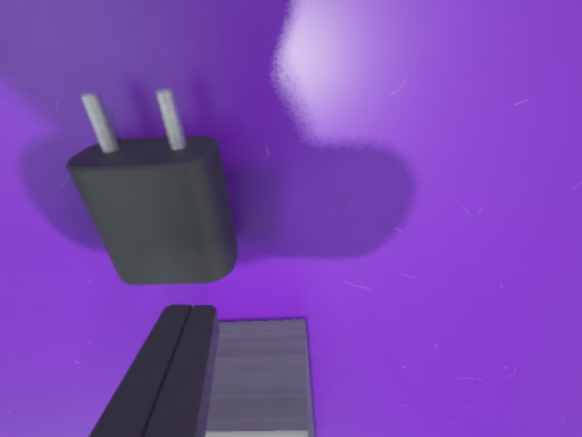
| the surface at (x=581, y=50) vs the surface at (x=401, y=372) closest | the surface at (x=581, y=50) |
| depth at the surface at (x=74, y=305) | 0.139 metres |
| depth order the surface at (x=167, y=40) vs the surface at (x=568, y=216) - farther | the surface at (x=568, y=216) |
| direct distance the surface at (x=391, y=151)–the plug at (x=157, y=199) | 0.070 metres |
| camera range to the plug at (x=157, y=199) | 0.081 metres |
